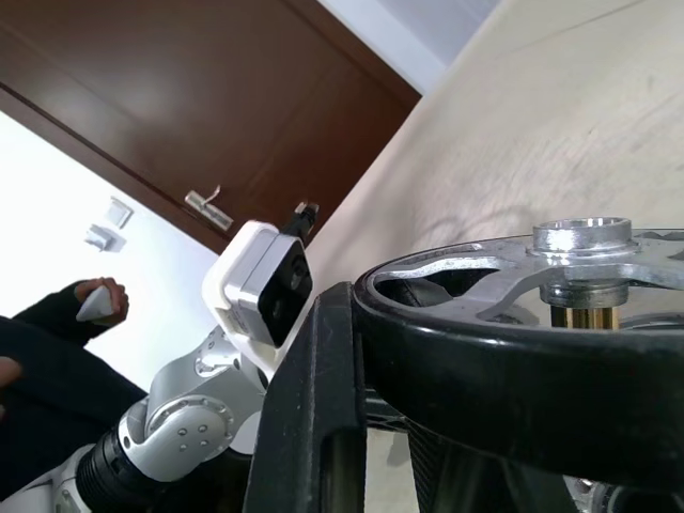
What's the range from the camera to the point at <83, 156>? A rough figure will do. 52 inches.
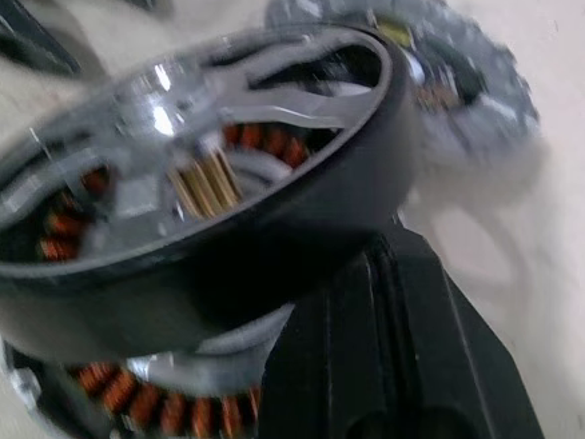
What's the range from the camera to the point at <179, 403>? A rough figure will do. 4 inches.
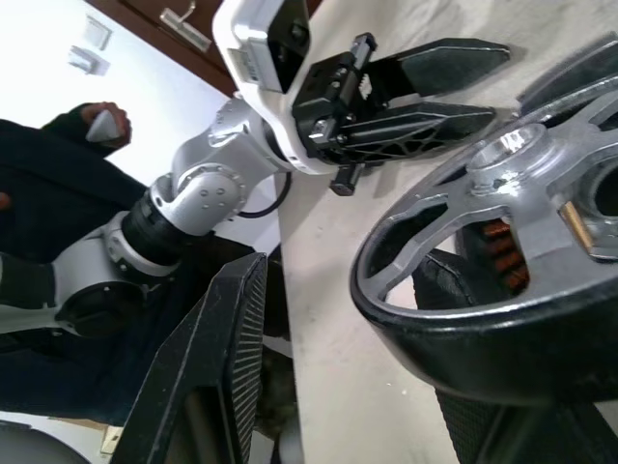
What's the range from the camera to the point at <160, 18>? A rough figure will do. 48 inches.
